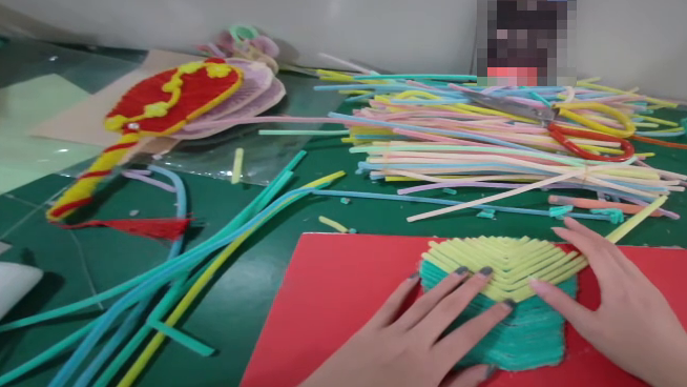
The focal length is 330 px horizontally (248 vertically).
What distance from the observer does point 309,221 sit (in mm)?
328

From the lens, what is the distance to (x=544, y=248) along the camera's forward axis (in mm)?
239

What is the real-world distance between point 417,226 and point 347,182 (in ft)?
0.323

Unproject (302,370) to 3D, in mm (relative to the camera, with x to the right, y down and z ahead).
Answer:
(-25, 155, 234)

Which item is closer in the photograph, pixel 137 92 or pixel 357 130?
pixel 357 130

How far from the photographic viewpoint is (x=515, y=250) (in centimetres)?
24.5

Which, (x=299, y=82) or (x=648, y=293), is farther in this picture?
(x=299, y=82)

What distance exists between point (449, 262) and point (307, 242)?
4.74 inches

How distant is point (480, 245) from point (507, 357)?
0.109 meters

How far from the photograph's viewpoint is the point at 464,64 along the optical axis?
40.3cm

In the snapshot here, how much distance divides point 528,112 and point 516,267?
0.737 feet

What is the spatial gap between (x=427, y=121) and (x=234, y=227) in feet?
0.719

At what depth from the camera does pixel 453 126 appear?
0.324 meters

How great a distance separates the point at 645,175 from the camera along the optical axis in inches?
9.57

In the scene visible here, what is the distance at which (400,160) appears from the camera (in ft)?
1.041

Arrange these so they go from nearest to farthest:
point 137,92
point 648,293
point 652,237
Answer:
point 648,293
point 652,237
point 137,92

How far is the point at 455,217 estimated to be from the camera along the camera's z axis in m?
0.294

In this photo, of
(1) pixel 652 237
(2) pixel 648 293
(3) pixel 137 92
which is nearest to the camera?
(2) pixel 648 293

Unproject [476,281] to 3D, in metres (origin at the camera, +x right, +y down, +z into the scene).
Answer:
(0.096, 0.090, 0.229)

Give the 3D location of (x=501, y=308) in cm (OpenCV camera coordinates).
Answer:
(10.9, 11.2, 21.2)

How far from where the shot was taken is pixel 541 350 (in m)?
0.196

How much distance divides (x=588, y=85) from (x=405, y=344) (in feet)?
1.410
